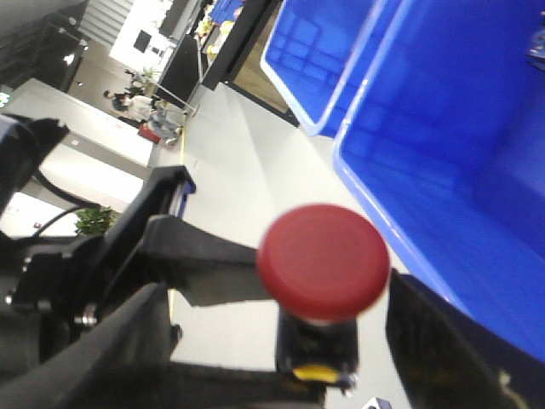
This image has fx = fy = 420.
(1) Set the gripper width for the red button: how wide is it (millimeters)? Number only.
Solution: 36
